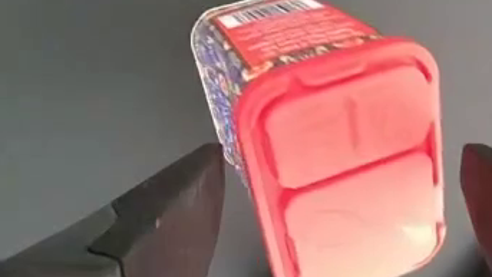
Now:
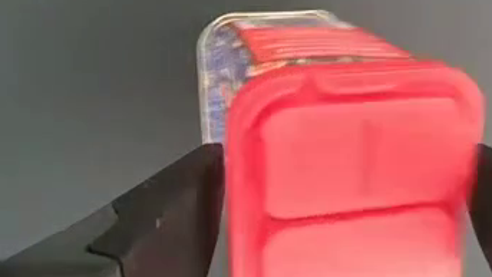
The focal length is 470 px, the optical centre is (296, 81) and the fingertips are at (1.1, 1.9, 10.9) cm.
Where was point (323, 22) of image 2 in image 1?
[294, 5]
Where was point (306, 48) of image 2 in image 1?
[285, 42]
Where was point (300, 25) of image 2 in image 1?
[275, 13]
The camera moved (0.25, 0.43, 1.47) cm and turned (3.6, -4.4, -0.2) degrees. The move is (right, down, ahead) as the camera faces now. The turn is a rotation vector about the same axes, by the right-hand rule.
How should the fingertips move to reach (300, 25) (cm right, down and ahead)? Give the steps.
Match in image 1: (275, 13)
Lens distortion: small
With the camera's turn undone = (275, 13) rotated by (-3.6, 4.4, 0.2) degrees = (311, 43)
Parallax in y = 43 - 25 = 18 px
Pixels from centre = 43 - 81 = -38 px
Depth = (focal length * move down - pixels from centre * move ahead) / parallax = (470 * 0.43 - (-38) * 1.47) / 18 = (202.1 - (-55.86)) / 18 = 257.96 / 18 = 14.3 cm
Right of the camera = (x - centre x) * depth / focal length = (300 - 296) * 14.3 / 470 = 0.1 cm
Down from the camera = (y - centre y) * depth / focal length = (25 - 81) * 14.3 / 470 = -1.7 cm
From the fingertips = (right, down, depth) - fingertips = (0.1, -1.7, 14.3) - (1.1, 1.9, 10.9) = (-1.0, -3.6, 3.4) cm
Between the fingers? no
